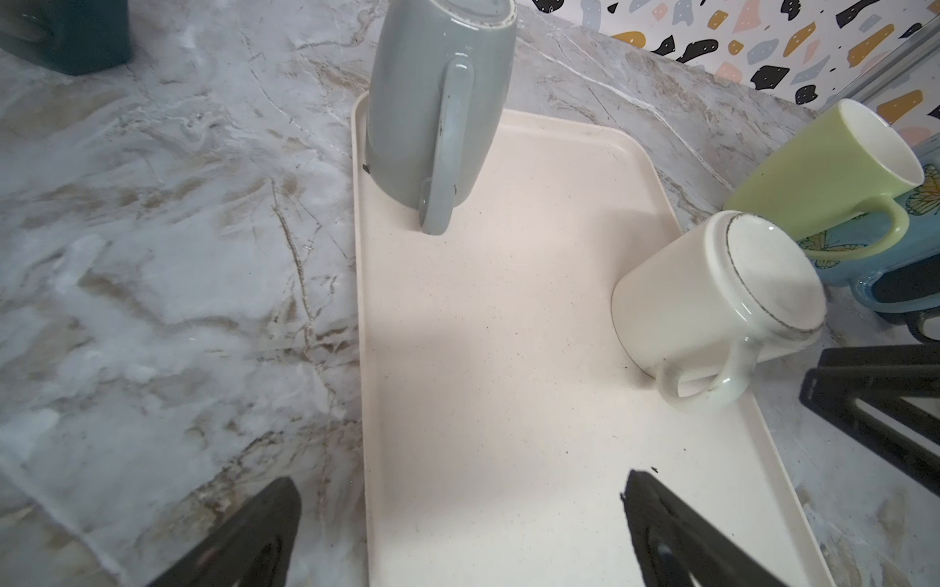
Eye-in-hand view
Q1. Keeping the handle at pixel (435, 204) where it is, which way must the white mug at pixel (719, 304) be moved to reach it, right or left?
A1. Left.

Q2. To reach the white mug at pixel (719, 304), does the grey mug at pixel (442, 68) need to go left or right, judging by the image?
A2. Right.

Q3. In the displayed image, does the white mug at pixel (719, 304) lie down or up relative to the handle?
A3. Down.

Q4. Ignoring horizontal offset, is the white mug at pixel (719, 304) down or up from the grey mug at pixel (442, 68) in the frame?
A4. Down.

